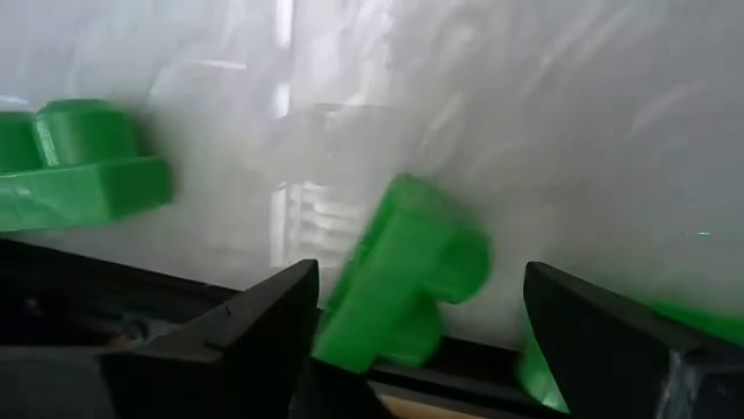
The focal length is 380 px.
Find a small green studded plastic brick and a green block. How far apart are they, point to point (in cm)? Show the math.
Small green studded plastic brick: at (420, 262), depth ≈ 11.3 cm
Green block: at (78, 180), depth ≈ 12.0 cm
Offset in the image plane ≈ 11.2 cm
Depth offset = 12.0 - 11.3 = 0.7 cm
Total distance = sqrt(offset in the image plane^2 + depth offset^2) = sqrt(11.2^2 + 0.7^2) = 11.2 cm
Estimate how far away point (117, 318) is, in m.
0.16
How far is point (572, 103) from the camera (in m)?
0.12
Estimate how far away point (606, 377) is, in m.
0.07
